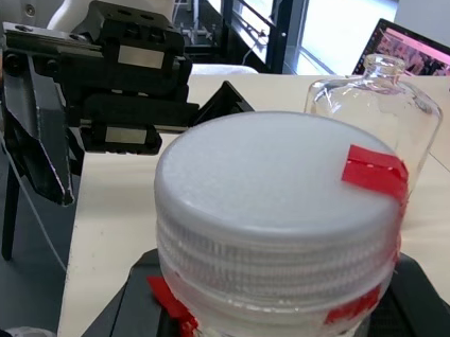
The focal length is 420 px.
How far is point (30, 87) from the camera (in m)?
0.136
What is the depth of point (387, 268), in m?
0.063
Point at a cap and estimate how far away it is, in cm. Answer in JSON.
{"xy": [281, 212], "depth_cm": 5.6}
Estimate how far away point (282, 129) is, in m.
0.070
